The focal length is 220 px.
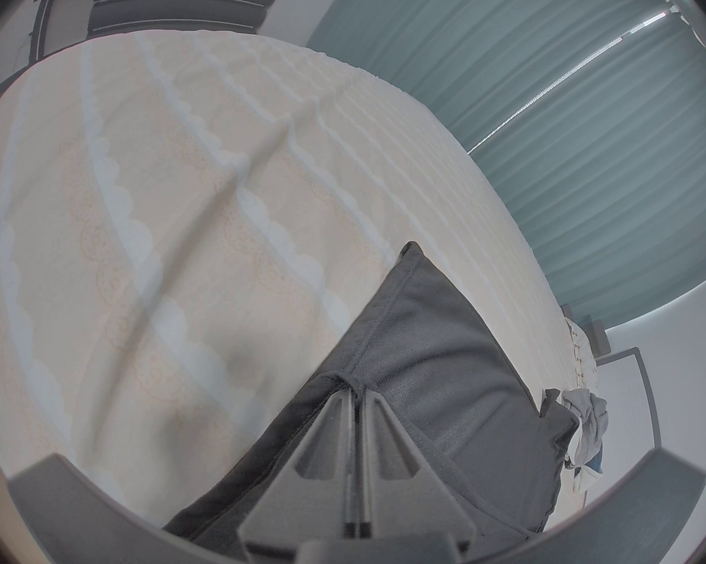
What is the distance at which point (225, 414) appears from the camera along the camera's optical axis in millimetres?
80

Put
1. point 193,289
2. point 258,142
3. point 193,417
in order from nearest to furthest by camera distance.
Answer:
1. point 193,417
2. point 193,289
3. point 258,142

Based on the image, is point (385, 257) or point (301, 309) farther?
point (385, 257)

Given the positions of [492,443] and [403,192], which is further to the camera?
[403,192]

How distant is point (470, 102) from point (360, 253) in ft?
5.00

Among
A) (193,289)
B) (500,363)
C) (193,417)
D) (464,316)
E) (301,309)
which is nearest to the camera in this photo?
(193,417)

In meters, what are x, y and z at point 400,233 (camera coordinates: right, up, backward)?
(0.047, 0.049, -0.213)

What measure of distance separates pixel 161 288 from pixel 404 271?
6.54 inches

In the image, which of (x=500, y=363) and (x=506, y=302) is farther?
(x=506, y=302)

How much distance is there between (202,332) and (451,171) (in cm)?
58.6

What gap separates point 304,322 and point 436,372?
0.10m

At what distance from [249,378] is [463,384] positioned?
16.6cm

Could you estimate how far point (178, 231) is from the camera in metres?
0.09

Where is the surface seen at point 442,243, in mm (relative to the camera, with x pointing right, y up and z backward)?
(114, 49, -263)

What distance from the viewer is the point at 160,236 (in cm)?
8.8

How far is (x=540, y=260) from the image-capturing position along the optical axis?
47.72 inches

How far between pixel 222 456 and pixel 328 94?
1.331ft

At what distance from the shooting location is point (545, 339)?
0.45 metres

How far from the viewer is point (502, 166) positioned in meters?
1.08

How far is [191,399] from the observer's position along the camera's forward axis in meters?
0.07

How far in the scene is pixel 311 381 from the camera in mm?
102

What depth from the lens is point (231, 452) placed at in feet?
0.24

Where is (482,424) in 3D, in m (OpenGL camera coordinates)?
(0.122, -0.134, -0.163)
